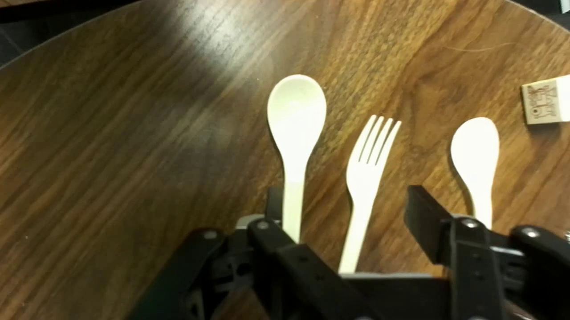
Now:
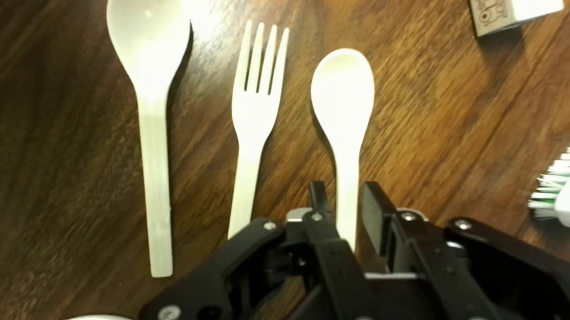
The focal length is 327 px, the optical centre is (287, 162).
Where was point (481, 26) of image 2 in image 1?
[532, 118]
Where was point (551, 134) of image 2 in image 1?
out of view
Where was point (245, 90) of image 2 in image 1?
[358, 161]
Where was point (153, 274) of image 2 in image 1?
hidden
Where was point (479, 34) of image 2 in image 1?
[529, 122]
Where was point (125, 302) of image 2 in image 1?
out of view
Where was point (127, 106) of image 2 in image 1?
[270, 171]
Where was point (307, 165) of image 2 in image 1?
[397, 220]
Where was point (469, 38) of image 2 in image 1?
[520, 124]
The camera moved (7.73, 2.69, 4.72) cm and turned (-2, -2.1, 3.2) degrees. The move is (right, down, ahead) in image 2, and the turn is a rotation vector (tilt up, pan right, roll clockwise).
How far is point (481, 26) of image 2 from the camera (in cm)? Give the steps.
Same point in image 1: (532, 118)
Lens distortion: small
Without the rotation = (532, 118) rotated by (2, 2.1, -3.2) degrees = (550, 90)
Shift in x = 550 - 481 = 69 px
Pixels from centre = 550 - 287 = 263 px
Depth = (focal length * move right - pixels from centre * move ahead) / shift = (327 * 7.73 - 263 * 4.72) / 69 = (2527.71 - 1241.36) / 69 = 1286.35 / 69 = 18.6 cm
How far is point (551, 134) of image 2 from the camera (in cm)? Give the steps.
Same point in image 1: out of view, so can't triangulate
Estimated depth ~ 21.5 cm
